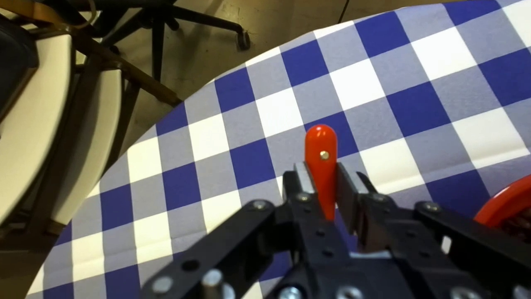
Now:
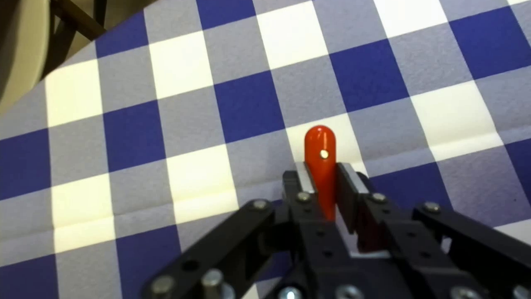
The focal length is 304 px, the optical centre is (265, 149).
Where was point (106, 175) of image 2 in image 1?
[165, 213]
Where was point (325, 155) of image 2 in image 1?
moved
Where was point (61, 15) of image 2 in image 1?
[127, 80]
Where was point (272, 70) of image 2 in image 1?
[266, 138]
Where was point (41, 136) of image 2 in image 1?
[126, 189]
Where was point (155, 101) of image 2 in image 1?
[193, 163]
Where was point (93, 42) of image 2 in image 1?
[154, 126]
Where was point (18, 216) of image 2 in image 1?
[115, 241]
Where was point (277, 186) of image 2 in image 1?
hidden
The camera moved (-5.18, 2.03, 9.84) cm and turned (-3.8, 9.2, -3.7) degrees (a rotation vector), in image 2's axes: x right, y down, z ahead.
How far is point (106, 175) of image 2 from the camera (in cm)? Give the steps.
In image 1: (165, 213)
Lens distortion: small
With the camera's turn undone = (165, 213) rotated by (3.8, -9.2, 3.7) degrees = (105, 187)
Shift in y = 187 - 175 = 12 px
Pixels from centre = 187 - 149 = 38 px
Depth = (focal length * move down - pixels from centre * move ahead) / shift = (304 * 2.03 - 38 * 9.84) / 12 = (617.12 - 373.92) / 12 = 243.2 / 12 = 20.3 cm
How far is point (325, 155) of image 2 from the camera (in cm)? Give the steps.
In image 1: it moved, so can't triangulate
Estimated depth: about 16.6 cm
